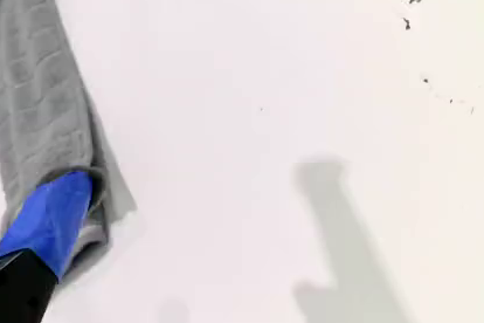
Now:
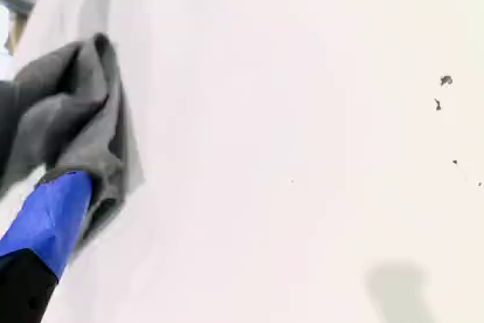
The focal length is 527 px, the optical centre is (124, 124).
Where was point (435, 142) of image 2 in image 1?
[406, 62]
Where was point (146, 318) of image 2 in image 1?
[124, 253]
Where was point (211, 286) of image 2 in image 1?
[187, 217]
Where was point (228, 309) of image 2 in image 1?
[206, 238]
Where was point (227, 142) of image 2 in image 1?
[192, 74]
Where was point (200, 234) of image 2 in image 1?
[171, 168]
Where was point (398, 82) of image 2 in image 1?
[366, 3]
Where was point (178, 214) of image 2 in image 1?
[146, 150]
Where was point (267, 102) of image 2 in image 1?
[231, 30]
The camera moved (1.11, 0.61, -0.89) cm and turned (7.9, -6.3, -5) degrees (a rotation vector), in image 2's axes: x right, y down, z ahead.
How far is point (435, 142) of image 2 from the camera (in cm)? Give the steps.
Same point in image 1: (406, 62)
Lens distortion: small
Without the rotation = (406, 62) rotated by (-7.9, 6.3, 5) degrees = (486, 162)
Shift in x = 486 - 435 = 51 px
Pixels from centre = 486 - 124 = 362 px
Depth = (focal length · move right - pixels from centre · move ahead) / shift = (527 · 1.11 - 362 · (-0.89)) / 51 = (584.97 - (-322.18)) / 51 = 907.15 / 51 = 17.8 cm
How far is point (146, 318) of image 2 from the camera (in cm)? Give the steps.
Same point in image 1: (124, 253)
Lens distortion: small
Without the rotation = (124, 253) rotated by (-7.9, 6.3, 5) degrees = (168, 336)
Shift in x = 168 - 146 = 22 px
Pixels from centre = 168 - 124 = 44 px
Depth = (focal length · move right - pixels from centre · move ahead) / shift = (527 · 1.11 - 44 · (-0.89)) / 22 = (584.97 - (-39.16)) / 22 = 624.13 / 22 = 28.4 cm
